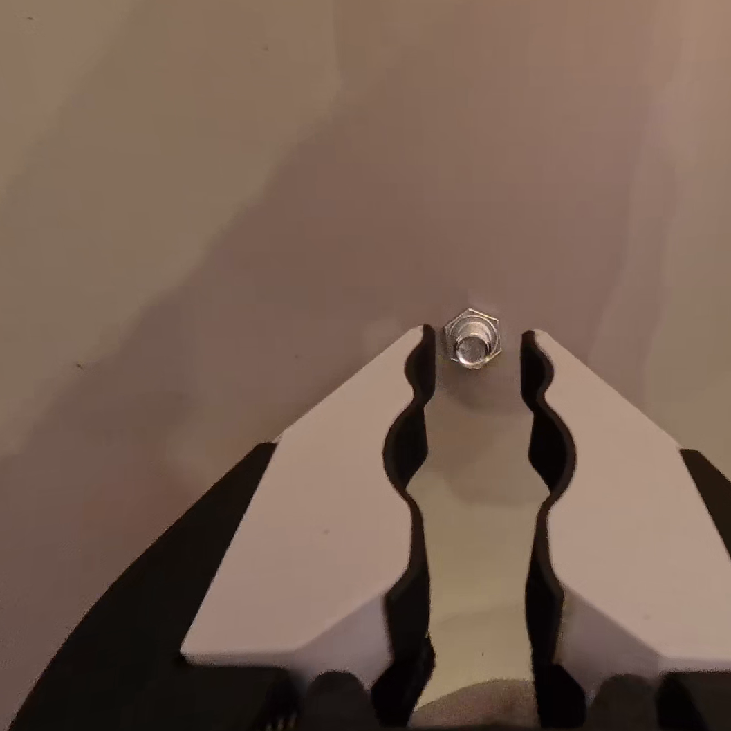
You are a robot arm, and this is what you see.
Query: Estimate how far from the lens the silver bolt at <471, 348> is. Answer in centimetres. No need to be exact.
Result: 17 cm
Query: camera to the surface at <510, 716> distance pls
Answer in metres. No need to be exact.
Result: 0.19 m
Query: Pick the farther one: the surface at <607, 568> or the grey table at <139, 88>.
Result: the grey table at <139, 88>
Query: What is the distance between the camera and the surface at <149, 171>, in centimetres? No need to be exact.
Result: 19 cm
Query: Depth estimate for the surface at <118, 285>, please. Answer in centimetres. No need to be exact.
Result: 20 cm
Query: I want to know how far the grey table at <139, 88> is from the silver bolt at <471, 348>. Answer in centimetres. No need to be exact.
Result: 12 cm
